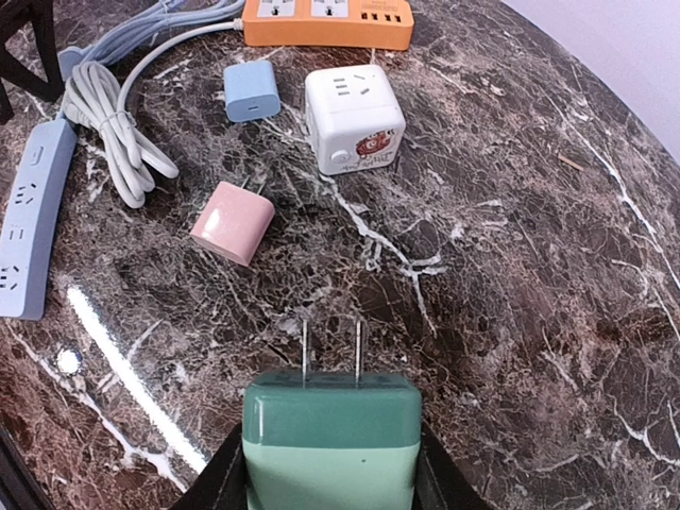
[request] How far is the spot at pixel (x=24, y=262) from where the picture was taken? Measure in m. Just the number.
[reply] 0.207
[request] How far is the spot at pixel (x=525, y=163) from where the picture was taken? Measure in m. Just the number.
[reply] 0.281
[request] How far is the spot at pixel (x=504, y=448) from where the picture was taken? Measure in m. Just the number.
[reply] 0.213
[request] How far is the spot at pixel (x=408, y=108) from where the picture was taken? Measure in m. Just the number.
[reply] 0.289
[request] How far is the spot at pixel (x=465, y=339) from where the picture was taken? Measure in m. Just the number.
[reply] 0.236
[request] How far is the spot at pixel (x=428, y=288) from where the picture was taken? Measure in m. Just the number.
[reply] 0.245
